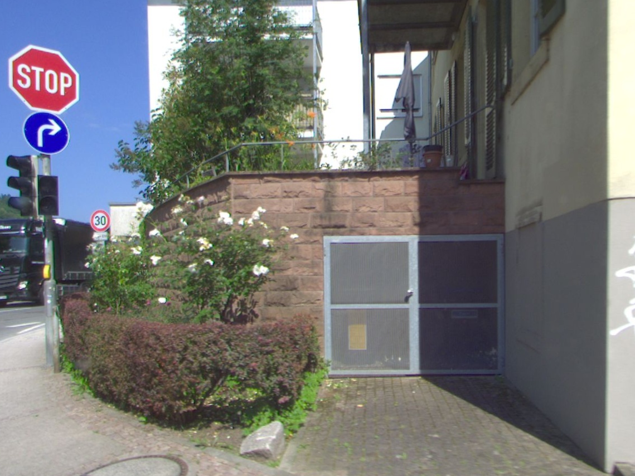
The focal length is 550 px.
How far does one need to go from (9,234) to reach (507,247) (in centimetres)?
2531

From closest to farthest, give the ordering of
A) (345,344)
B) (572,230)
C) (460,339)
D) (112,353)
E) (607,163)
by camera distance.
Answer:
1. (607,163)
2. (572,230)
3. (112,353)
4. (460,339)
5. (345,344)

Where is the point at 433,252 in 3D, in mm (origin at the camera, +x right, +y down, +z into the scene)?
(1717, 210, 7992)

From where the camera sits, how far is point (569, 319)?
163 inches

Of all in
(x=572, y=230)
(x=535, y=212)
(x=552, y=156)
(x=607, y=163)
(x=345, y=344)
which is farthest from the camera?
(x=345, y=344)

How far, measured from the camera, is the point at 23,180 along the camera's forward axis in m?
8.16

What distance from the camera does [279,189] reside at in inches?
266

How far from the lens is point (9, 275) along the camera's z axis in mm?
25762

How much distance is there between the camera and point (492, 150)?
6623 millimetres

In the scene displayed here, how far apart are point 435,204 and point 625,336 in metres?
3.33

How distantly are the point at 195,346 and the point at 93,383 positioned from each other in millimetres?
2908

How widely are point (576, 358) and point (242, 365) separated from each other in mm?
2587

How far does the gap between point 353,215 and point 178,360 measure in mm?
2933

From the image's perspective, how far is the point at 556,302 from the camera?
4480 millimetres

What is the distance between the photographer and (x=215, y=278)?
5.28 m

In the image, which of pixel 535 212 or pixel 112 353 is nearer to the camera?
pixel 535 212

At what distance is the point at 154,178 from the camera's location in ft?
33.2

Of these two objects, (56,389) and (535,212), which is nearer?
(535,212)

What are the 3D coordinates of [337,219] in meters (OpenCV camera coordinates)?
(0.24, -0.21, 6.57)

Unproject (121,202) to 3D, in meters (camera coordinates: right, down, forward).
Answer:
(-5.62, -0.96, 16.44)

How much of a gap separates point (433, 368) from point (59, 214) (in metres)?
5.74

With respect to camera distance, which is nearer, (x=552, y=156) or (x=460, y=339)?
(x=552, y=156)

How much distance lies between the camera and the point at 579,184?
3.99m
